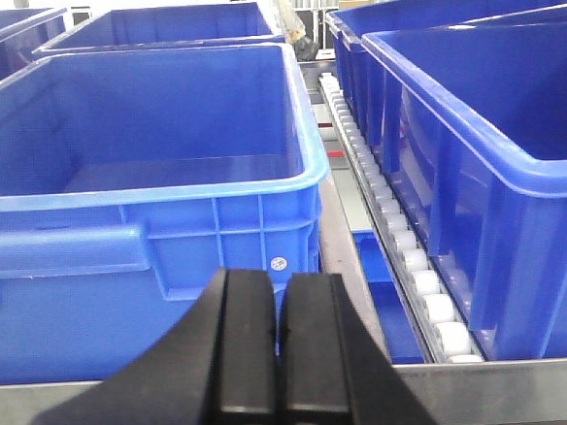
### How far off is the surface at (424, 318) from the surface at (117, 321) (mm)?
263 mm

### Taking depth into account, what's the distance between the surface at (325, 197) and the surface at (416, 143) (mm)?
115 mm

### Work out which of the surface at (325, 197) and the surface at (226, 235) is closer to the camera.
the surface at (226, 235)

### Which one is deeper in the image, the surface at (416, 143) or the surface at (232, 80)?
the surface at (232, 80)

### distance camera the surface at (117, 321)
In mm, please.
318 mm

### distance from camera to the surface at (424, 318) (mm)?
435 mm

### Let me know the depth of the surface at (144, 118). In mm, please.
665 mm

